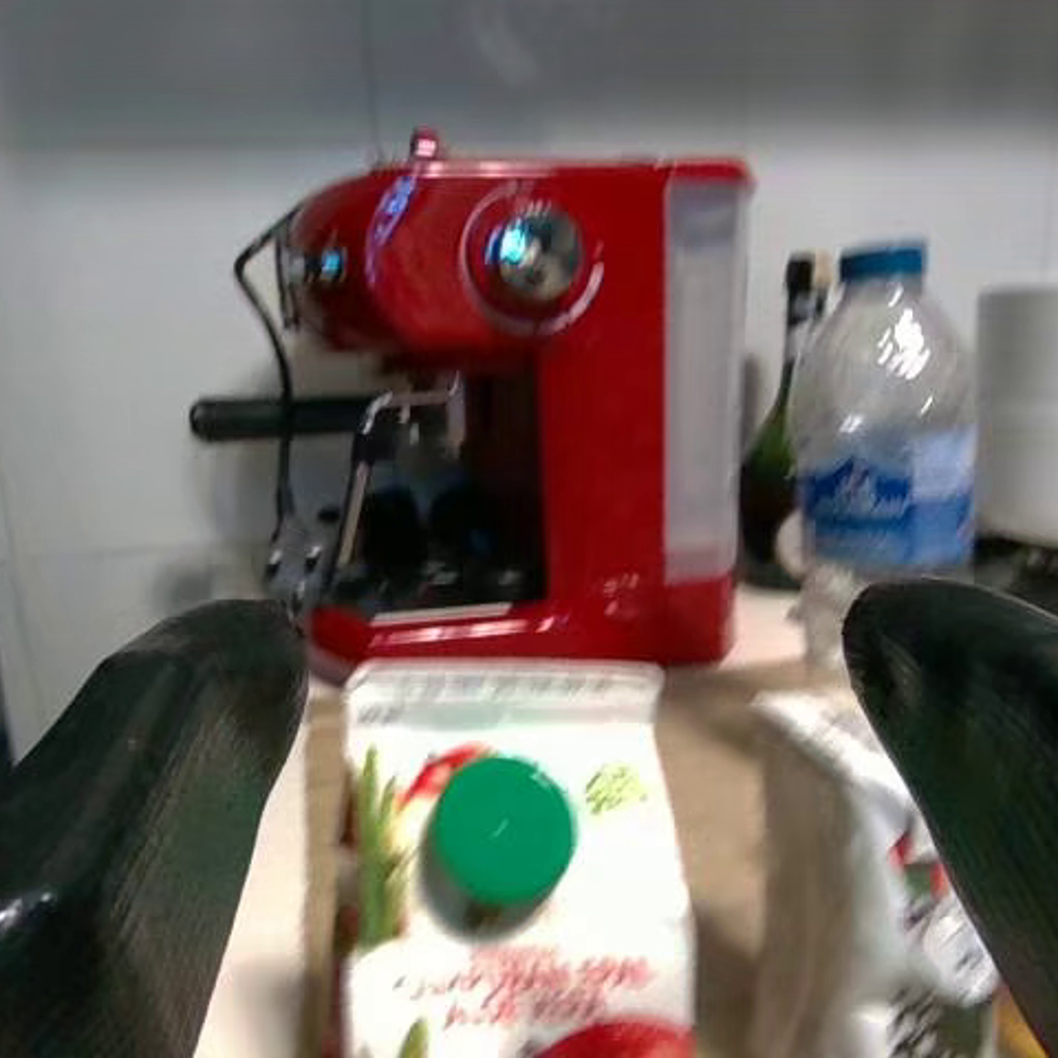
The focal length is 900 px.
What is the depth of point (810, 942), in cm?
19.0
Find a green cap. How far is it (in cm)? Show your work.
Location: (505, 825)
Edge pixels: (450, 779), (556, 885)
Span in the image = sqrt((556 - 450)**2 + (885 - 779)**2) = 150 px
True span ~ 2.9 cm
Distance from the camera = focal length * true span / span in the image = 900 * 2.9 / 150 = 17.4 cm
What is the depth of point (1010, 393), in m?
0.584
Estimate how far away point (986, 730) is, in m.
0.076
